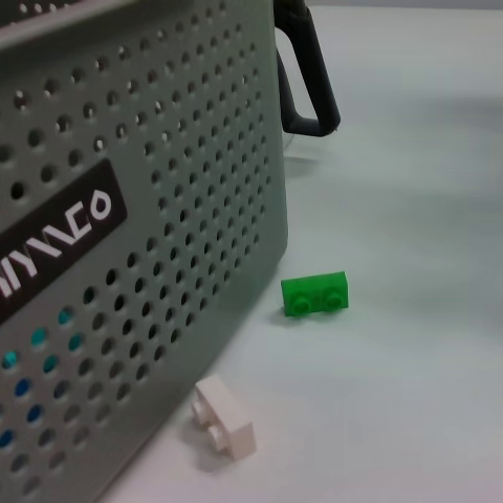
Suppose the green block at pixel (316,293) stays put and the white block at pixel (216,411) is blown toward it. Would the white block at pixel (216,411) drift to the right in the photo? Yes
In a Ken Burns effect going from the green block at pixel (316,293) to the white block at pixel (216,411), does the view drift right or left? Left
